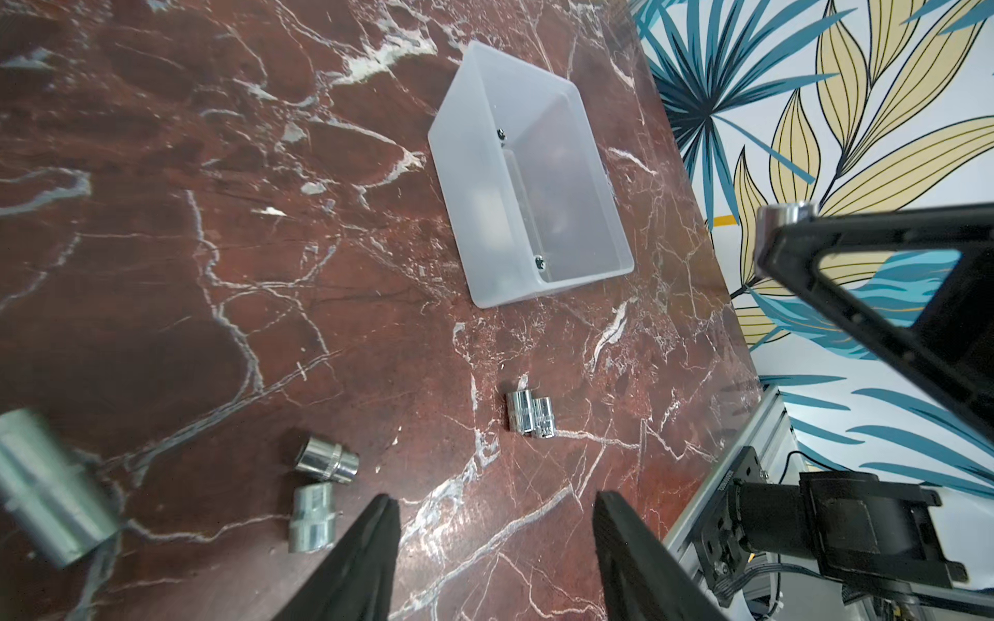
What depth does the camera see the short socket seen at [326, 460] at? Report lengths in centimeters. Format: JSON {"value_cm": 15.6}
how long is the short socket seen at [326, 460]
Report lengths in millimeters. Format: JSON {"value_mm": 26}
